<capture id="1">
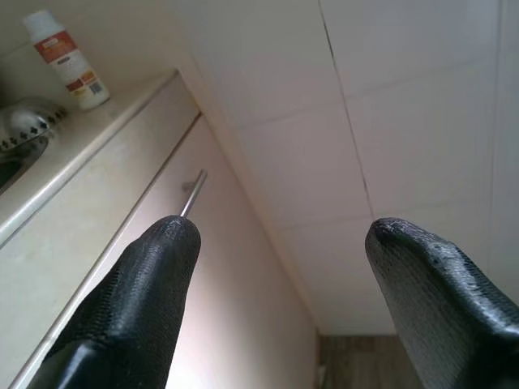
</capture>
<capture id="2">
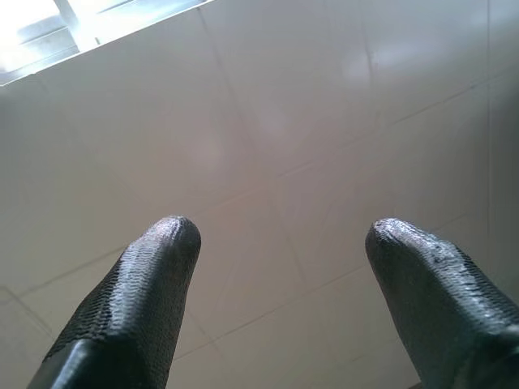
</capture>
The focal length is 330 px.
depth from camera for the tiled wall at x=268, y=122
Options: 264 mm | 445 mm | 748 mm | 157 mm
445 mm
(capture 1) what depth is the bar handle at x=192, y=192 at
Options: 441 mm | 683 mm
441 mm
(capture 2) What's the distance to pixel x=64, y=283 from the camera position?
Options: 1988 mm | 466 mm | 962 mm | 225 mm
466 mm
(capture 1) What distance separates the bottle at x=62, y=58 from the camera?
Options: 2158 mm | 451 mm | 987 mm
451 mm
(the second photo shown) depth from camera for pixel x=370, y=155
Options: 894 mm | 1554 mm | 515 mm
515 mm
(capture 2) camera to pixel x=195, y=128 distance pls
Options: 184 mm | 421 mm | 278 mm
421 mm
